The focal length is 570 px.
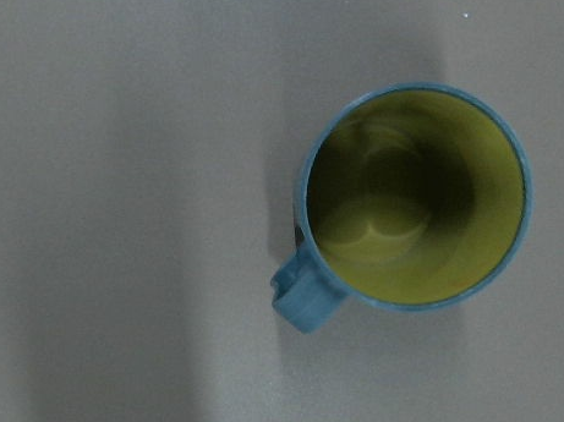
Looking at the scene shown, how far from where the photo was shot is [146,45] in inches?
11.46

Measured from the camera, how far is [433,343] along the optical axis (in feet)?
0.999

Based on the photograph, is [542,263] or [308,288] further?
[542,263]

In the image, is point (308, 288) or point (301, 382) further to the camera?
point (301, 382)

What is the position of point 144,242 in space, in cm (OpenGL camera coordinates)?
(-7.3, -1.7, -29.6)

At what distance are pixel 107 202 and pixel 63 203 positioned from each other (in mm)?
24

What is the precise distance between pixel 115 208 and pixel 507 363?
8.70 inches

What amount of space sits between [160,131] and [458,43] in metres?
0.161

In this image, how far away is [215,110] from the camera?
11.59 inches

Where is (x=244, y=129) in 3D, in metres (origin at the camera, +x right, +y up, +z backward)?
(-0.020, 0.043, -0.295)

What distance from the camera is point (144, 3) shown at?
0.952 feet

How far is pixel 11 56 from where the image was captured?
0.288 metres

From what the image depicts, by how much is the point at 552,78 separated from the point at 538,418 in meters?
0.178

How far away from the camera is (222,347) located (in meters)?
0.300

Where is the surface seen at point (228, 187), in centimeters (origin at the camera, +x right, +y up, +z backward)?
(-2.8, 1.2, -29.6)

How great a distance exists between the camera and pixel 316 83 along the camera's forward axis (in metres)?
0.296

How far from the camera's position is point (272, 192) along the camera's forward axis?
0.298 metres

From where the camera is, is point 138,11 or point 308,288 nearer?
point 308,288

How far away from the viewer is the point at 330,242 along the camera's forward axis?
11.76 inches

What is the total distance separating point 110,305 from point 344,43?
185 millimetres

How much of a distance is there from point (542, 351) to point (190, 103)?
225mm
